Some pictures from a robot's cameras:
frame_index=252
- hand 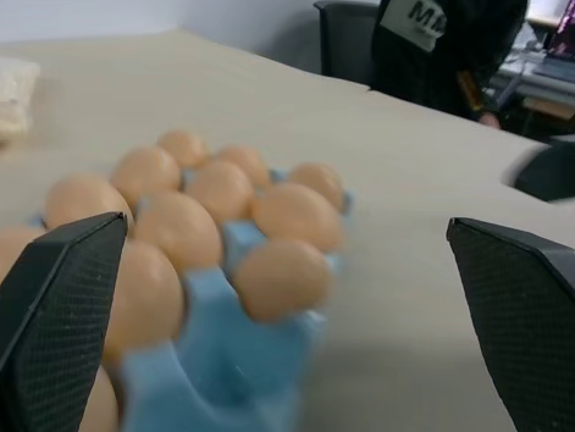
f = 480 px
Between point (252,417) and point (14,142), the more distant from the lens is point (14,142).
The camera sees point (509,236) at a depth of 3 inches.
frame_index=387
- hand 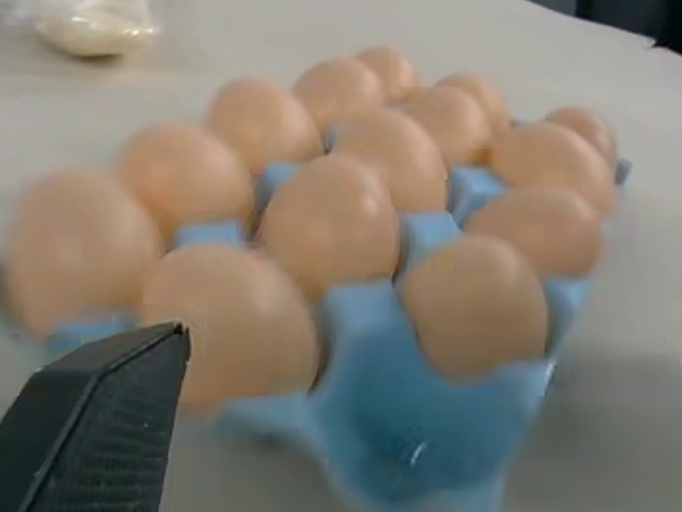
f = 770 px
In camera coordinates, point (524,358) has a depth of 8 inches.
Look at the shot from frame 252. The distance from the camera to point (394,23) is 37 inches.
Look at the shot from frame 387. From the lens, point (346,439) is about 7 inches away.
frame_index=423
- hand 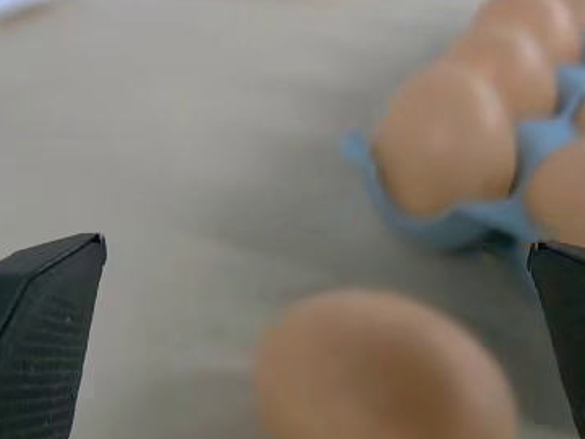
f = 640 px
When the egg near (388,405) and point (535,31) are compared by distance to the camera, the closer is the egg near (388,405).
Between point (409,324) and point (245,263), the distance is 3 inches.
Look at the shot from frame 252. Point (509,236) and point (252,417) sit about 5 inches from each other.
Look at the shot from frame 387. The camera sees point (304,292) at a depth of 8 inches.
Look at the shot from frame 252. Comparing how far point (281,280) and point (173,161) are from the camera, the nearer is point (281,280).
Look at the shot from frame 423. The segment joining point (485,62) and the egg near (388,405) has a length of 5 inches.
